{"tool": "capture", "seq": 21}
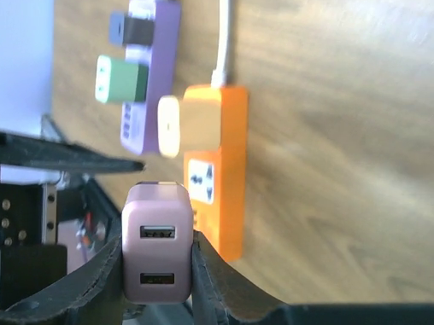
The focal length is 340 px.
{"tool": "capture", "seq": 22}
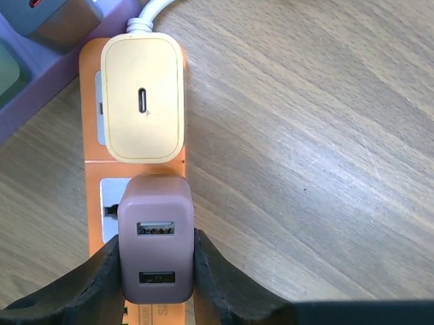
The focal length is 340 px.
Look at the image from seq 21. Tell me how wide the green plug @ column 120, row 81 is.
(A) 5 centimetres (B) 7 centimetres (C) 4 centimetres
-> A
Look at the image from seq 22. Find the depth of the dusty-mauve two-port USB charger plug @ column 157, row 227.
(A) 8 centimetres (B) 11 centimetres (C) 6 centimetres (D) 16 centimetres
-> B
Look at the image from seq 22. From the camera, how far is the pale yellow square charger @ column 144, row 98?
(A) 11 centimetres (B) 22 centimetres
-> A
